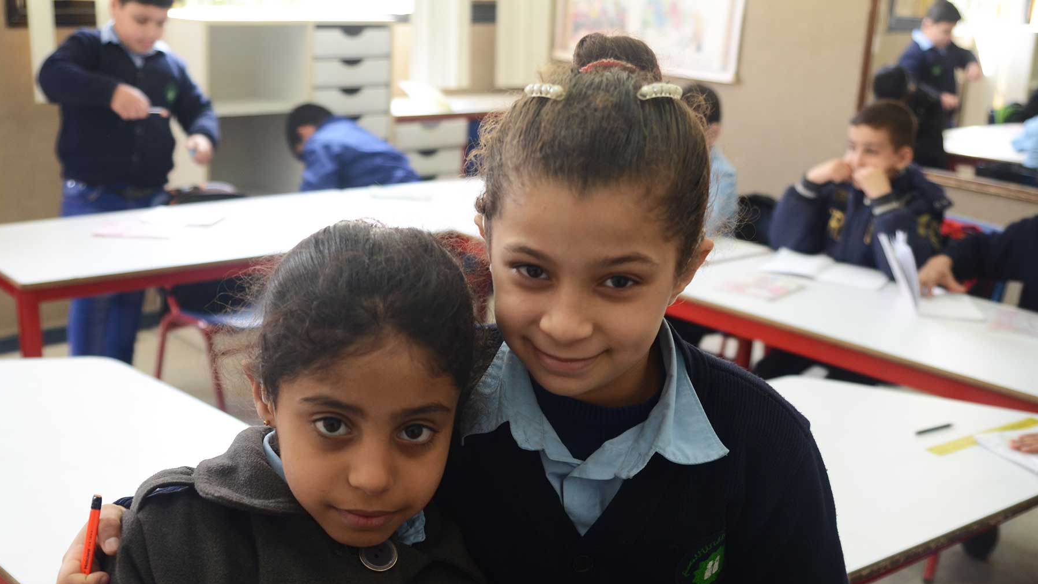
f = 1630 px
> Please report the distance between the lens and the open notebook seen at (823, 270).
about 10.8 ft
